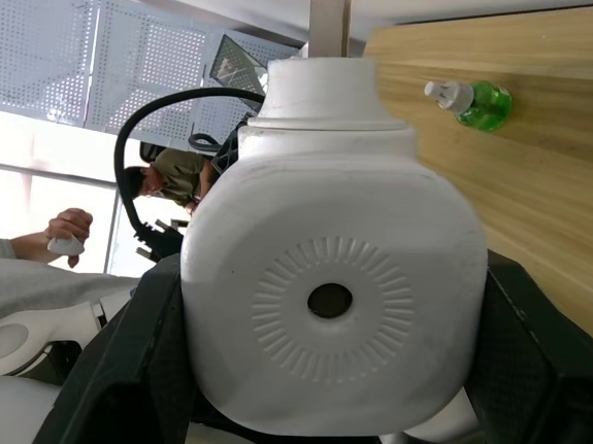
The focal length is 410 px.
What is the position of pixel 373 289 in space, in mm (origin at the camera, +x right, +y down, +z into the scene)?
(14, 12, 72)

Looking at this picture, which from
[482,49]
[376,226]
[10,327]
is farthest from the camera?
[482,49]

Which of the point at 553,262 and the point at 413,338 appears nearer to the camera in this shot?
the point at 413,338

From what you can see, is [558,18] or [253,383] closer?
[253,383]

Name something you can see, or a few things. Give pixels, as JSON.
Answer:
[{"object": "person", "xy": [158, 182]}]

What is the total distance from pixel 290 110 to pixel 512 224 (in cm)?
36.1

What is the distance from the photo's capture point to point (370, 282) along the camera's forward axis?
0.07 meters

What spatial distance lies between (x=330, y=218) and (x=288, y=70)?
0.03 metres

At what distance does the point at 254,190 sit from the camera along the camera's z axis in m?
0.07

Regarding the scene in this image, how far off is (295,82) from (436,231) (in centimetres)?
3.6

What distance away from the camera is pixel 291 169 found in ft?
0.22

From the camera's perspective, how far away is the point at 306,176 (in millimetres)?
68

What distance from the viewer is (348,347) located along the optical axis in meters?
0.08

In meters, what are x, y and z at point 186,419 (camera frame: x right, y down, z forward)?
(-0.021, 0.037, 0.076)

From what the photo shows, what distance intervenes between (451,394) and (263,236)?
48 millimetres

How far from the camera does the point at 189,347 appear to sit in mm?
76

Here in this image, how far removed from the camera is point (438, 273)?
7.1 cm

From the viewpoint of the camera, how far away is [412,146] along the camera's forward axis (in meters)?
0.07
